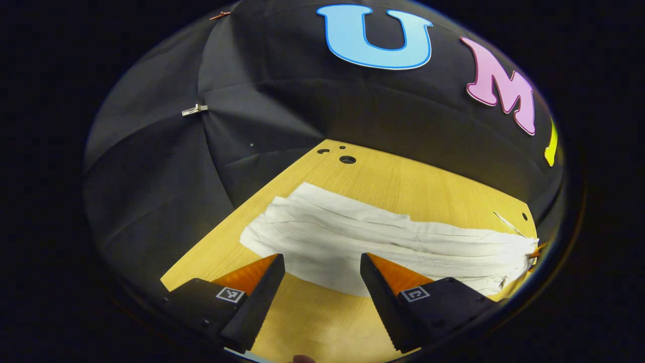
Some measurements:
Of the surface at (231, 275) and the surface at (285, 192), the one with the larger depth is the surface at (285, 192).
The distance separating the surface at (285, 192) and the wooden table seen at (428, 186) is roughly 380 millimeters.
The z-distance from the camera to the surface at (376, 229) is 253 millimeters.
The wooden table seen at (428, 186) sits 383 millimeters from the camera.
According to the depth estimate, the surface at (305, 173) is 428 millimeters from the camera.
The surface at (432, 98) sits 309 millimeters from the camera.
